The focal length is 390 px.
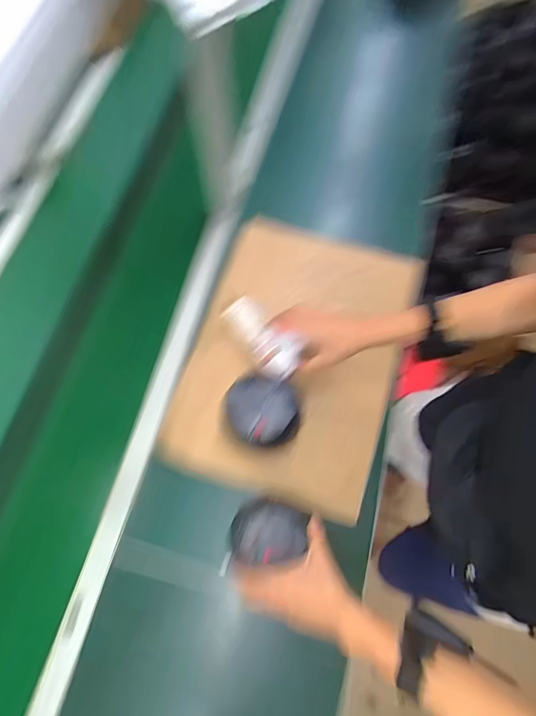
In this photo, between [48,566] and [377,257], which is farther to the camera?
[48,566]

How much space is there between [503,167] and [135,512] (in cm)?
155.0

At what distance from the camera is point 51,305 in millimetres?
1041

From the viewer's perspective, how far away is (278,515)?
575mm

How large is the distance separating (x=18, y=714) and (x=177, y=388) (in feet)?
2.726

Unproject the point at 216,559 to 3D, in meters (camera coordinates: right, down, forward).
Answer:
(-0.085, 0.334, 0.623)

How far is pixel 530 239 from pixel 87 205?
4.655 feet

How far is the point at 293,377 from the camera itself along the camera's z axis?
0.666 m

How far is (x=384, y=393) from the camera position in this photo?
2.213 feet

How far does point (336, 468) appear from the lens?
2.292 feet

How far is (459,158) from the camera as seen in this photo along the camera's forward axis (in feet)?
4.287

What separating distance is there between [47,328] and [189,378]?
0.582 m

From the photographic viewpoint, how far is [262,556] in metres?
0.538

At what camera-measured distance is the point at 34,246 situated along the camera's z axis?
949mm

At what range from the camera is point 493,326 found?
18.37 inches

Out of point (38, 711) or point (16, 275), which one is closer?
point (38, 711)

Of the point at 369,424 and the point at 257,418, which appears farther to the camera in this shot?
the point at 369,424

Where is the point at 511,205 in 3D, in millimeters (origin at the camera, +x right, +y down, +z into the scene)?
(754, -470, 1238)

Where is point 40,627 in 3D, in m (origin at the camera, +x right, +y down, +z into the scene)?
(-0.604, 0.716, 0.981)

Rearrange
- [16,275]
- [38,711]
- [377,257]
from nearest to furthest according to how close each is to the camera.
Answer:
[38,711]
[377,257]
[16,275]

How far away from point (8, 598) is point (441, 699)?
3.537 feet

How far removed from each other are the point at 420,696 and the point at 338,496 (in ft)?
1.109

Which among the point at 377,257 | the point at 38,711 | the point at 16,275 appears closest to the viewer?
the point at 38,711
